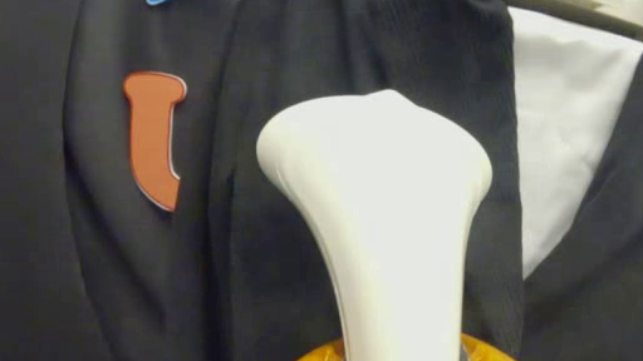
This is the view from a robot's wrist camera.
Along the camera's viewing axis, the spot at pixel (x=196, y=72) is 0.724 m out.
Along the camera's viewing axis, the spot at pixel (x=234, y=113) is 0.221 m out.
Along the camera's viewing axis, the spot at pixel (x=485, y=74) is 0.176 m out.
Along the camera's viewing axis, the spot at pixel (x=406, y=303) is 0.113 m out.
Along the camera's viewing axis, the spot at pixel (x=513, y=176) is 0.175 m out.
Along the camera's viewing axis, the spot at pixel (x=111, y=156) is 0.764 m out.
